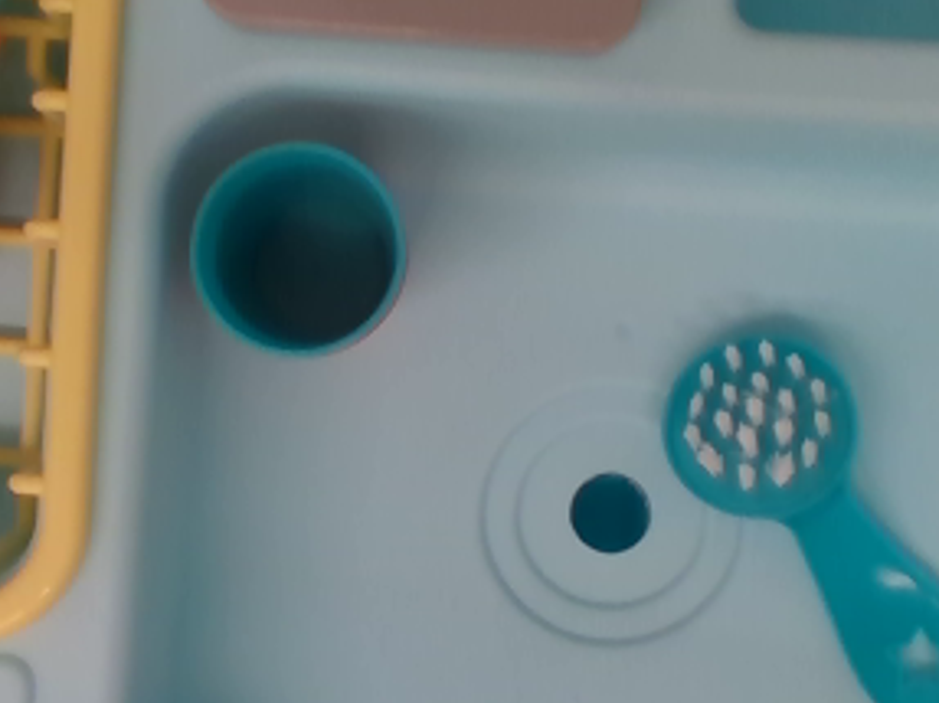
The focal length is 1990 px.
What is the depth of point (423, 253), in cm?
45.1
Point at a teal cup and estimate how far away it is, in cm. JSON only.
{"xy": [299, 233], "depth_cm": 44.0}
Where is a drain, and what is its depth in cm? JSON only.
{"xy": [603, 547], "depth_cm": 45.3}
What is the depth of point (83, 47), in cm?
38.6
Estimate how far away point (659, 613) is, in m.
0.452
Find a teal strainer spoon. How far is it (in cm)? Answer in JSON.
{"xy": [763, 413], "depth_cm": 42.9}
